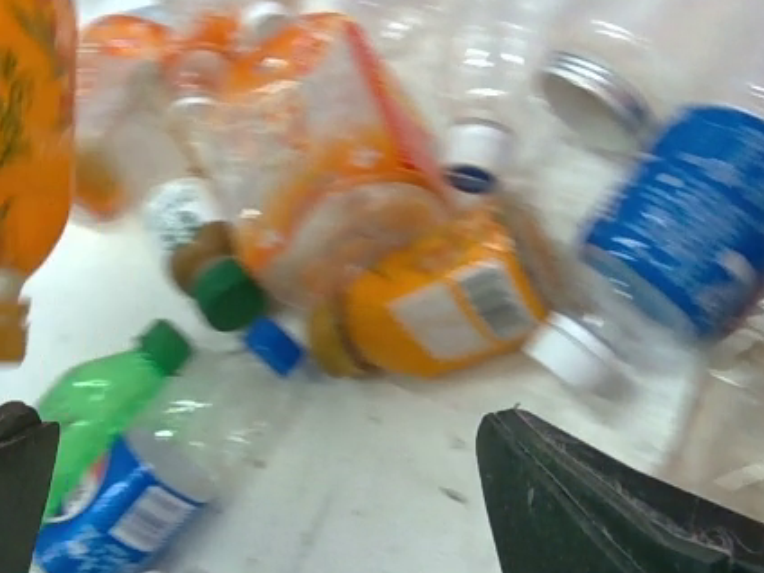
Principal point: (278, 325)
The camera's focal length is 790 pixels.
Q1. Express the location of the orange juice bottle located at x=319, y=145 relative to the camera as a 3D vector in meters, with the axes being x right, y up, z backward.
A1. (0.019, 0.086, -0.375)

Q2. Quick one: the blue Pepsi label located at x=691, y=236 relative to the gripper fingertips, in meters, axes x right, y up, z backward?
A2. (0.151, 0.050, -0.130)

